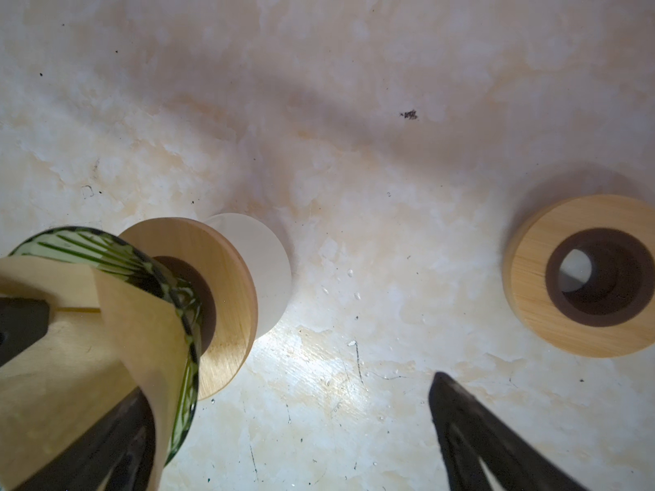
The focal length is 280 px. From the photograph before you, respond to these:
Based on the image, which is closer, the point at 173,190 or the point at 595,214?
the point at 595,214

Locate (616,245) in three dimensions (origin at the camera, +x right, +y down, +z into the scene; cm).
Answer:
(18.2, -0.1, 20.0)

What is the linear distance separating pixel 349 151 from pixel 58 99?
0.951 feet

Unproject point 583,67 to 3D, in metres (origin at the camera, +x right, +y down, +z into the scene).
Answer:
(0.179, -0.118, 0.212)

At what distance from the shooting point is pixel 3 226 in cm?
25.4

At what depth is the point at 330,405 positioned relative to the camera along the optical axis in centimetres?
25.1

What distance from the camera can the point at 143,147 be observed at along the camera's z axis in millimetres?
236

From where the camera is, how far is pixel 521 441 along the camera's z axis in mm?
71

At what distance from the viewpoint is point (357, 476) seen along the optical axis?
257mm

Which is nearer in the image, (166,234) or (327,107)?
(166,234)

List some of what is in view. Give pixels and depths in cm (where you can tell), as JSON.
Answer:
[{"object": "tan paper coffee filter", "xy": [40, 383], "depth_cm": 10.2}, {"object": "green ribbed glass dripper", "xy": [91, 246]}]

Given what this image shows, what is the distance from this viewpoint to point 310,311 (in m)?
0.24

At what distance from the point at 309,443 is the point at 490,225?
232mm

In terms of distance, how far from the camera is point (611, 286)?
212 millimetres

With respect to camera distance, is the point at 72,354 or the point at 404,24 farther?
the point at 404,24

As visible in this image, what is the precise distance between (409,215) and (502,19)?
0.15 m

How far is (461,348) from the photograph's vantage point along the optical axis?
239 millimetres
